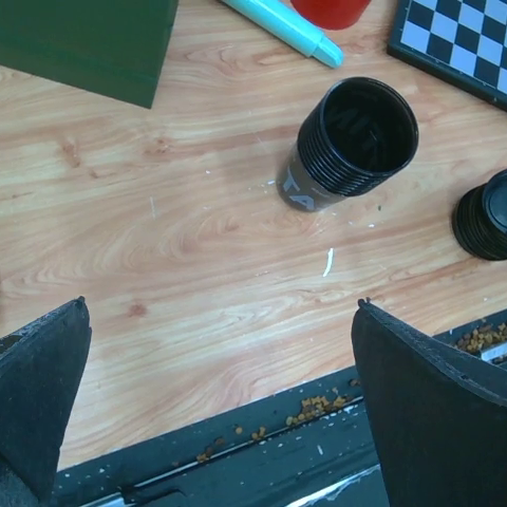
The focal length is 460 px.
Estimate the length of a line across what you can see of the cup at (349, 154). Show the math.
Real span: about 7.9 cm
Edges: (310, 115), (378, 183)
Span in pixels = sqrt((378 - 310)^2 + (183 - 115)^2) = 96 px
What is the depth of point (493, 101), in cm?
58.9
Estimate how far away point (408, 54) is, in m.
0.562
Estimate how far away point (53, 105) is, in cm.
45.9
